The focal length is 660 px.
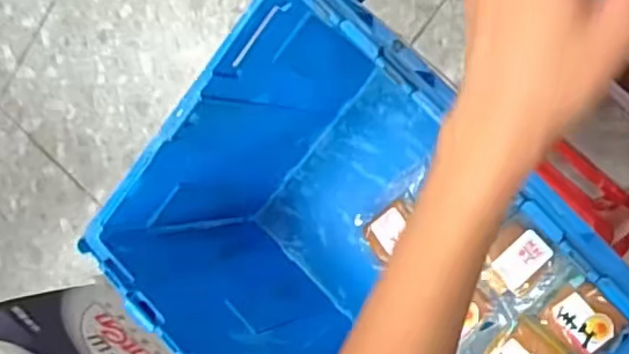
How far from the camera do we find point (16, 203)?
6.452 ft

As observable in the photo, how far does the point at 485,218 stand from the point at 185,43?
151.2cm

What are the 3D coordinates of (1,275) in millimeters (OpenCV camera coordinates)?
(-816, 283, 1947)

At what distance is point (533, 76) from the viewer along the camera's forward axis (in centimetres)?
28.2

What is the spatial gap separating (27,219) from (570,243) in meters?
1.710

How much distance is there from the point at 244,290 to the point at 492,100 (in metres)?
0.675

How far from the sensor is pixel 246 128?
35.19 inches

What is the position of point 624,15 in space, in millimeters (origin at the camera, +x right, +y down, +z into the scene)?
(134, -70, 273)

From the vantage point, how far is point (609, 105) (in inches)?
49.28

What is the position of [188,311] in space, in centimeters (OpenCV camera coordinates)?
(-14.7, 16.8, 83.0)

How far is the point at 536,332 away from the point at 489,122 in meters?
0.634

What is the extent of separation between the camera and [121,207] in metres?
0.815

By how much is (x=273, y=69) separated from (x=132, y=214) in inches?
9.51

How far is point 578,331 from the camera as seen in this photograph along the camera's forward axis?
2.641 feet

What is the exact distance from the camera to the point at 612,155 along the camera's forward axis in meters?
1.223

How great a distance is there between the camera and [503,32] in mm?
291

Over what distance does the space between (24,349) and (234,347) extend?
60.9 centimetres

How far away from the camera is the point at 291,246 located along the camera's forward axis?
105.0cm
